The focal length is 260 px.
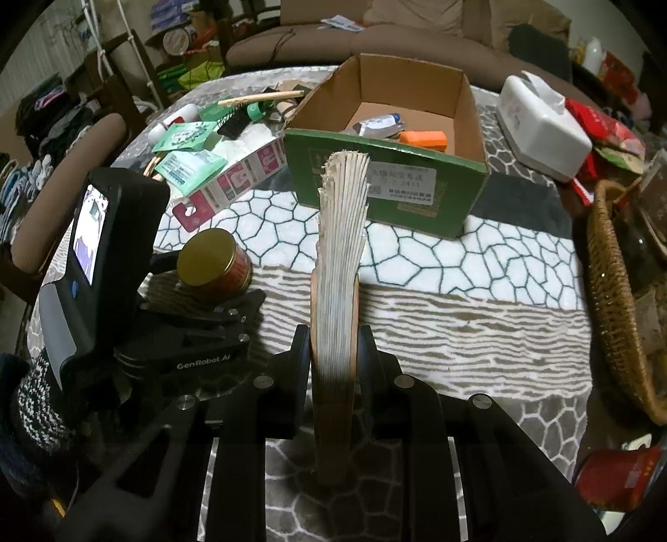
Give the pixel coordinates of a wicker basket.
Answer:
(612,292)

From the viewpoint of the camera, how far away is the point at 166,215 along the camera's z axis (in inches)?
10.87

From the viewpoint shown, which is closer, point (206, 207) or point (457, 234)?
point (457, 234)

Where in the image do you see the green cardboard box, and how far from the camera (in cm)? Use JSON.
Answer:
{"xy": [388, 184], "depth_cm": 19.2}

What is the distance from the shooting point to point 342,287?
105 mm

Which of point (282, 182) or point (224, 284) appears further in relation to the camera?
point (282, 182)

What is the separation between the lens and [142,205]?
0.088 meters

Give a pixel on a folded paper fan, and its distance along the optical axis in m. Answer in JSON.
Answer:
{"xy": [339, 258], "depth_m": 0.104}

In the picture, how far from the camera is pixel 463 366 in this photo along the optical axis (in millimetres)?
171

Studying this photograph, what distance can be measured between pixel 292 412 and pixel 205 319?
0.107 m

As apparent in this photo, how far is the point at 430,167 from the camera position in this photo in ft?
0.534

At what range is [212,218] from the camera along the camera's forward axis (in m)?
0.264

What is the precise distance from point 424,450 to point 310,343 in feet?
0.223

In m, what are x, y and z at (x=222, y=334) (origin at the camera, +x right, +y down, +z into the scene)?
(-0.066, 0.040, 0.144)

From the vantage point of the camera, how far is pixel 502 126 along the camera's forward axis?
0.307 meters

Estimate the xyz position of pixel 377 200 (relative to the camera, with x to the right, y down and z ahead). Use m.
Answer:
(0.040, -0.058, 0.214)

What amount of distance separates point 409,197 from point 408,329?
105 mm

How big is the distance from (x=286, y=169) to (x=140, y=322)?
237 millimetres

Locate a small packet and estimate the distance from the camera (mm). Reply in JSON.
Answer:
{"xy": [377, 123], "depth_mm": 281}

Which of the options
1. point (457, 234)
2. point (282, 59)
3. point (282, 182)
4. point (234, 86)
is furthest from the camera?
point (282, 59)

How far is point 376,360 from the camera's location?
0.090m
